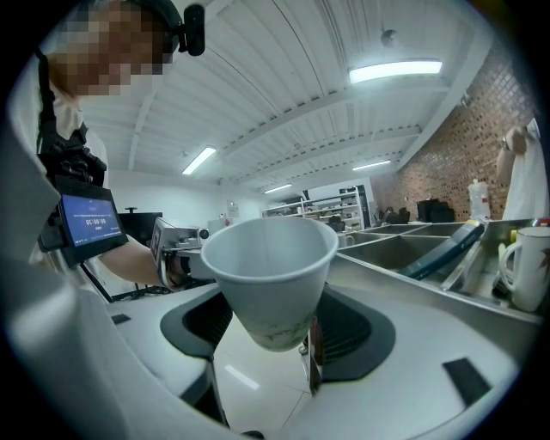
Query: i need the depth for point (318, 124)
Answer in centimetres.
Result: About 198.2 cm.
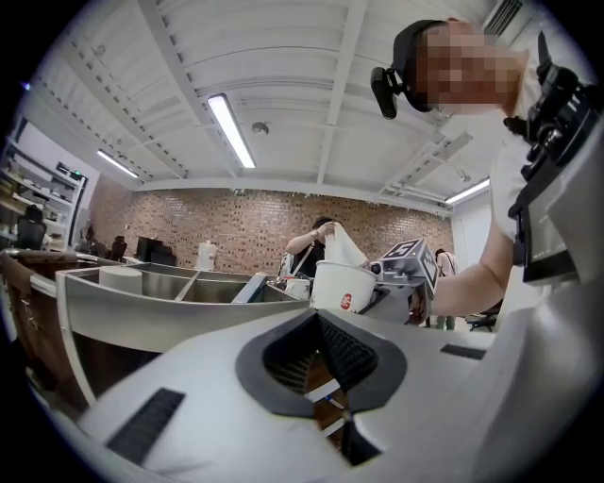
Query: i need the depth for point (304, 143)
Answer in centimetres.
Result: About 181.8 cm.
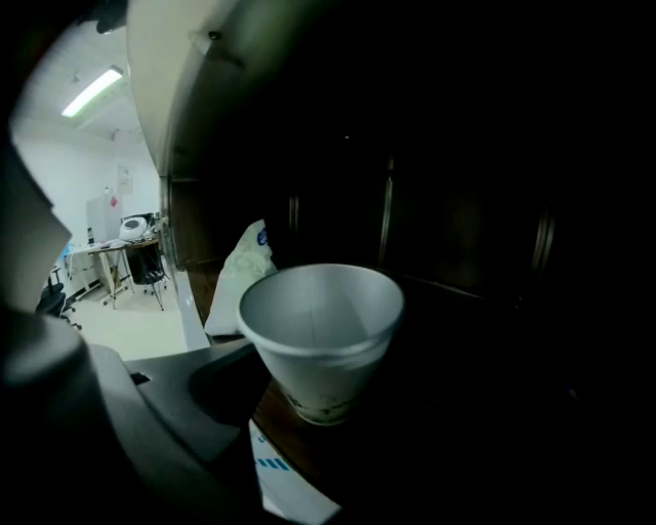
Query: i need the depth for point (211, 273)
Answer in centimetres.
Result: About 29.3 cm.
